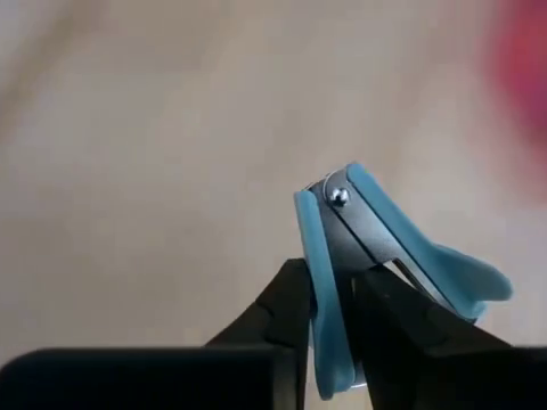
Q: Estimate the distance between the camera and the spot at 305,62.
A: 7.4 inches
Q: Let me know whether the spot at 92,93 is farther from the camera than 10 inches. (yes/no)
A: no
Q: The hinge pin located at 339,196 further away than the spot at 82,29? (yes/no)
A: no
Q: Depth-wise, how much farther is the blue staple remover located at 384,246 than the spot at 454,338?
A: 1.3 inches
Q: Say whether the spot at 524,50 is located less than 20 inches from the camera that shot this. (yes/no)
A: yes
